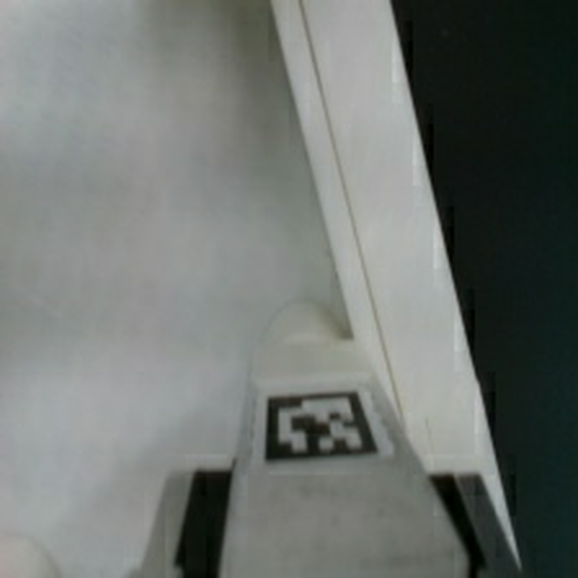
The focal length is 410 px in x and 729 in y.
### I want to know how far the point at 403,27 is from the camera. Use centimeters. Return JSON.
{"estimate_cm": 13.1}

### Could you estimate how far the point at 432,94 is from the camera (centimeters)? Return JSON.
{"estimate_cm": 13.3}

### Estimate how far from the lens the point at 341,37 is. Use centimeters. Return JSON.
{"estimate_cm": 10.6}

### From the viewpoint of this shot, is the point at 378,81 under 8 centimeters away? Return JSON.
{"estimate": false}

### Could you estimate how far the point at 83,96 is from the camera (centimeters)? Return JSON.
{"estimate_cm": 13.4}

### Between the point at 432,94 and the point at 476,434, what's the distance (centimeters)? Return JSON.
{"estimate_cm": 6.2}

